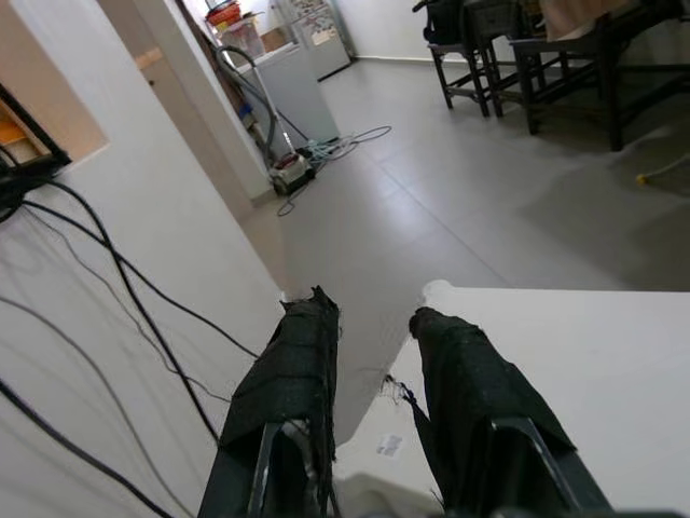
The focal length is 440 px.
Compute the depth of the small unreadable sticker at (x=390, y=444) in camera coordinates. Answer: 0.534 meters
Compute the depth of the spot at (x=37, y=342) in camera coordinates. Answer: 0.435 meters
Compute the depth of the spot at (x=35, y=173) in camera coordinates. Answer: 0.547 meters
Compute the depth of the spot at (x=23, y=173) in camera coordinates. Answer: 0.529 meters
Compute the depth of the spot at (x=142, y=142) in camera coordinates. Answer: 0.961 meters
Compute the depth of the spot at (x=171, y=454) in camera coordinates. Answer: 0.561 meters
